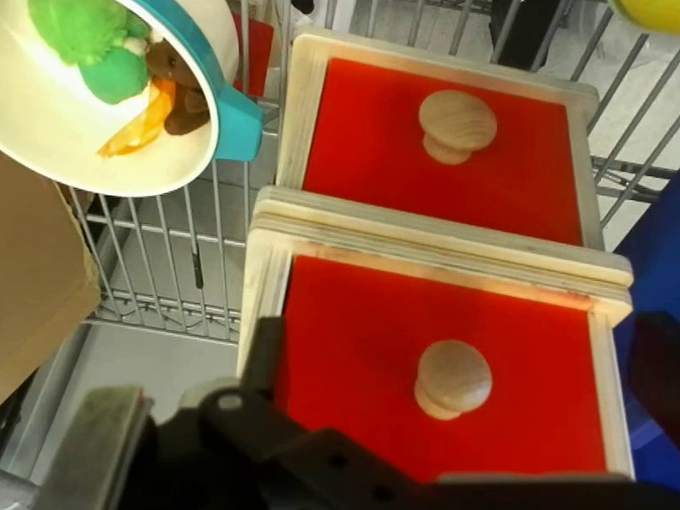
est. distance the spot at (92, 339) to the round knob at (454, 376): 107.3 cm
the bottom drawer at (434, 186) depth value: 25.5 cm
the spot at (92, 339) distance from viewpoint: 114.4 cm
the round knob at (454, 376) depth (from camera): 19.4 cm
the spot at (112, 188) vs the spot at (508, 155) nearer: the spot at (508, 155)
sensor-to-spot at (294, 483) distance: 8.8 cm
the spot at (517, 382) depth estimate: 21.5 cm
